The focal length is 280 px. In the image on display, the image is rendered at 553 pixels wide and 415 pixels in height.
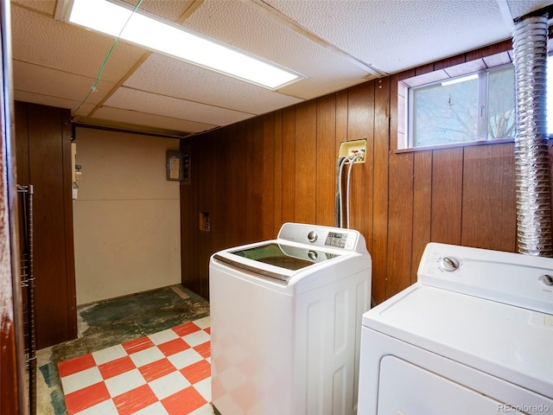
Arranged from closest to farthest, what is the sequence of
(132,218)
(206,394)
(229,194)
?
1. (206,394)
2. (229,194)
3. (132,218)

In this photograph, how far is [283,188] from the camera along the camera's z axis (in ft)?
7.84

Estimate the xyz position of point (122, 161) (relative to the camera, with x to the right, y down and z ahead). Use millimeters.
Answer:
(-1909, -572, 3516)

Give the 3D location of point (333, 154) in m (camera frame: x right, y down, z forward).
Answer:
(0.41, -0.37, 2.00)

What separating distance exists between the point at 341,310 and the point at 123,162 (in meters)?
3.23

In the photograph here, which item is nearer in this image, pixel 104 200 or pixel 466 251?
pixel 466 251

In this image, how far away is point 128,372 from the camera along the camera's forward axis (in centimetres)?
216

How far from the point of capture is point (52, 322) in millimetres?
2518

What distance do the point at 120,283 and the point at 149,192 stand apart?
3.95 ft

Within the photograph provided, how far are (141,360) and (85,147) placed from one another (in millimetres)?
2418

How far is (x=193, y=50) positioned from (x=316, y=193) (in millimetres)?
1215

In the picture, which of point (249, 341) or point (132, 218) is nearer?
point (249, 341)

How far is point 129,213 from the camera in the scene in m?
3.62

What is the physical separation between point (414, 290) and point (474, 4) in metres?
1.15

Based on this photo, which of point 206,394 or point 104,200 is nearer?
point 206,394

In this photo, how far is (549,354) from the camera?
0.79m

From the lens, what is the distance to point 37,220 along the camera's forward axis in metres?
2.42

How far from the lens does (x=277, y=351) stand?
1.28 m

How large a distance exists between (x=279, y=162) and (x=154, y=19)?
142 centimetres

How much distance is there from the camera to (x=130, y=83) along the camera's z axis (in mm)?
1825

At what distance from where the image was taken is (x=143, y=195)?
3711 mm

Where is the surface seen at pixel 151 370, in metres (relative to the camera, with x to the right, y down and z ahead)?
(-0.96, 1.25, 2.18)

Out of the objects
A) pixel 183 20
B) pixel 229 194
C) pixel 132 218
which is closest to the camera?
pixel 183 20
